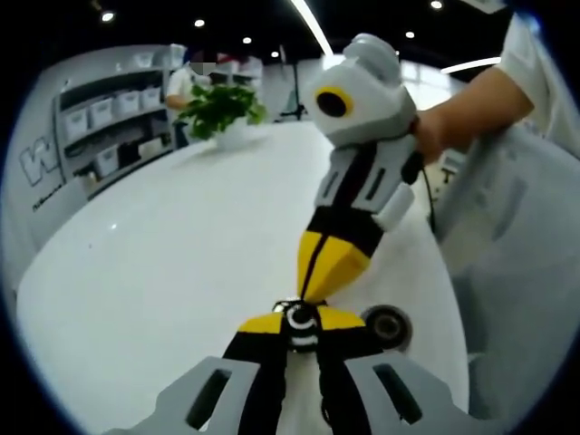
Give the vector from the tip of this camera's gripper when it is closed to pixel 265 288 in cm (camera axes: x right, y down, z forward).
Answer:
(-3.1, 0.0, 5.1)

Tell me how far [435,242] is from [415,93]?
5319 millimetres

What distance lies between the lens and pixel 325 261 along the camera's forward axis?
0.381ft

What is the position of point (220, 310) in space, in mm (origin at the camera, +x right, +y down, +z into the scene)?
(-66, 75, 147)

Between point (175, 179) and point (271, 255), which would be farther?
point (175, 179)

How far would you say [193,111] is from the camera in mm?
560

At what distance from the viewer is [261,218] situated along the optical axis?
0.869ft

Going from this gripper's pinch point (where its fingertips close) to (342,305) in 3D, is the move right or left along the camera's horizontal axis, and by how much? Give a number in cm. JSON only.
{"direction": "right", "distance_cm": 3.4}

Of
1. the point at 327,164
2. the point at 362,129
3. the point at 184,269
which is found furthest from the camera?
the point at 327,164

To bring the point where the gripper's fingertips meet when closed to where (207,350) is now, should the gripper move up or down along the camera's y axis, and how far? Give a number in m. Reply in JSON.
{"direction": "down", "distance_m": 0.039}

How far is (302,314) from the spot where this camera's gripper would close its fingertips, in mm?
10

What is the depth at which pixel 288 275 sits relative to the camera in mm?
179

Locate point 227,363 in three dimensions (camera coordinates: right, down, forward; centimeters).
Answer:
(-2.5, 5.1, 5.3)

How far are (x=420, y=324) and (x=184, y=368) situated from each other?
191 mm

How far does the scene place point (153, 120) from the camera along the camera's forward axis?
72.35 inches

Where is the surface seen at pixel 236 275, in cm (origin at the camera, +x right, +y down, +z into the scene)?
(-5.9, 5.1, 18.2)

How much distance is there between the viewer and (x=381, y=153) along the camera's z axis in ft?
0.399

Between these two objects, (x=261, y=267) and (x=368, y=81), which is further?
(x=261, y=267)

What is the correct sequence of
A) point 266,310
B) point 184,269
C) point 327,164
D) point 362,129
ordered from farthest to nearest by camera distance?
point 327,164 → point 184,269 → point 266,310 → point 362,129

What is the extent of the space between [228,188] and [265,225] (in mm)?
171

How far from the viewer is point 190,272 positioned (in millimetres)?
184

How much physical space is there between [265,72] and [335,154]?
5.442 metres

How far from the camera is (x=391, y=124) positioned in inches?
4.14

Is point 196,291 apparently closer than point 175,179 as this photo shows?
Yes

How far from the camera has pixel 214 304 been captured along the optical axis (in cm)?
15.2

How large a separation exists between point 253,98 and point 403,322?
79.7cm

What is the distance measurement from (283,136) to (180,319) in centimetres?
90.7
